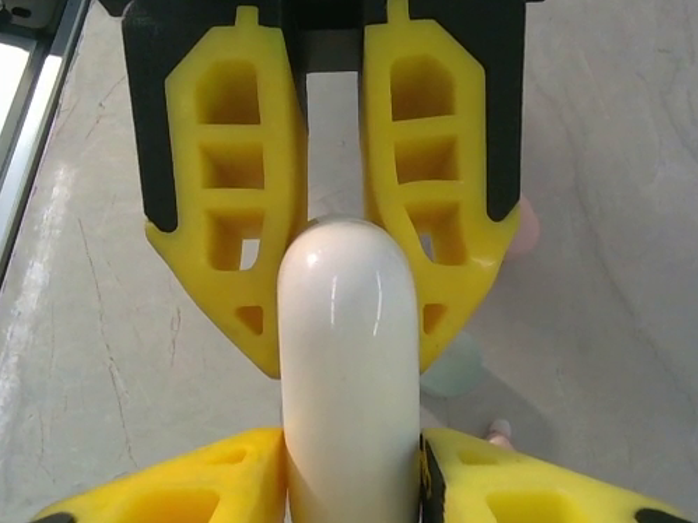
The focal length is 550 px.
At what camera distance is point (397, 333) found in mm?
80

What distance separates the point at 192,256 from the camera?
95 mm

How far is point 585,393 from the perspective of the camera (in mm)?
356

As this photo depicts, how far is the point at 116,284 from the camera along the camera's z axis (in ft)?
0.994

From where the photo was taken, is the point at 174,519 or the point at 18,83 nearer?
the point at 174,519

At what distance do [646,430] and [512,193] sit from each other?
338mm

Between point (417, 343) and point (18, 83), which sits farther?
point (18, 83)

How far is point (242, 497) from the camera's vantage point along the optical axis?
0.225ft

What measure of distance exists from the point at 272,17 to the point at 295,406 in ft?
0.203

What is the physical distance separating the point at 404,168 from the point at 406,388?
37 mm

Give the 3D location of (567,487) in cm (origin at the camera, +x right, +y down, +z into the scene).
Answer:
(2.8, 2.9, 7.0)

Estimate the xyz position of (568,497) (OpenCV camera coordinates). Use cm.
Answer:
(2.8, 3.0, 6.9)

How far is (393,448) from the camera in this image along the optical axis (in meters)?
0.082

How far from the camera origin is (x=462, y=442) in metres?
0.084

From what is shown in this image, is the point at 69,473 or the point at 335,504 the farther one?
the point at 69,473

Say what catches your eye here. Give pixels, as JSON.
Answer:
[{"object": "blurry pink bud", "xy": [525, 223]}]

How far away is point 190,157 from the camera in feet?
0.300

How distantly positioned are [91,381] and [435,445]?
0.254 metres
